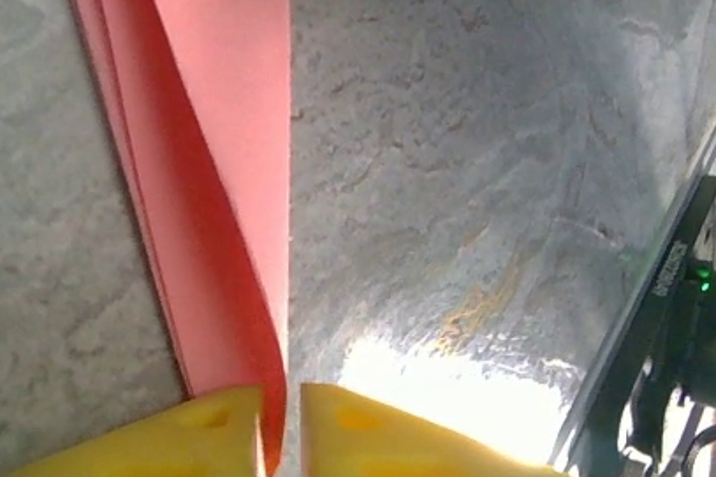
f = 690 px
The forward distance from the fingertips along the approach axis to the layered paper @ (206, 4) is 15 millimeters.
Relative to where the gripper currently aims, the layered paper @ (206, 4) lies 9 millimeters left and 53 millimeters up.
